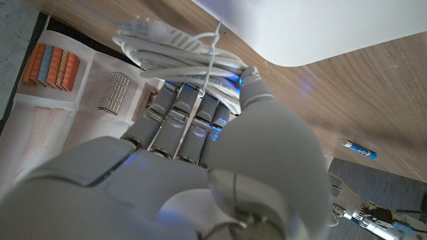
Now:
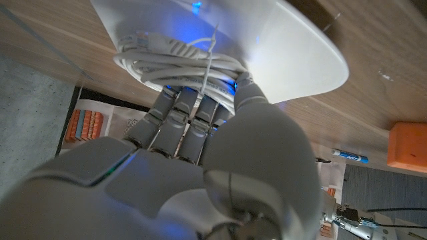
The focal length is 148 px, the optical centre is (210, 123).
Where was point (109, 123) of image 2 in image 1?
[87, 72]
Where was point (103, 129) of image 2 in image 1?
[78, 78]
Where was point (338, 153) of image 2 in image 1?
[350, 145]
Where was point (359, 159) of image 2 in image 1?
[369, 153]
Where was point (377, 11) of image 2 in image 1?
out of view
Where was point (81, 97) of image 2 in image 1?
[48, 28]
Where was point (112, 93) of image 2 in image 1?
[93, 31]
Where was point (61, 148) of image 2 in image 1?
[16, 92]
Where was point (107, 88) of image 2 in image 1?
[86, 18]
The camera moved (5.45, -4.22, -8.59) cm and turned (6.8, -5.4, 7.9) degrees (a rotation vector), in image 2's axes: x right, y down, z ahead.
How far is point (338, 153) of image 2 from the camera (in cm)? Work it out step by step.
Same point in image 1: (350, 145)
Lens distortion: small
Without the rotation = (350, 145) rotated by (-6.8, 5.4, -7.9) degrees = (385, 143)
Parallax in x = 385 − 338 = 47 px
Pixels from centre = 385 − 210 = 175 px
Depth = (focal length × move right − pixels from centre × move ahead) ÷ parallax = (148 × 5.45 − 175 × (-8.59)) ÷ 47 = (806.6 − (-1503.25)) ÷ 47 = 2309.85 ÷ 47 = 49.1 cm
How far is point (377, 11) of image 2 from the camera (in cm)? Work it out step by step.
Same point in image 1: out of view, so can't triangulate
Depth by eye ≈ 8.6 cm
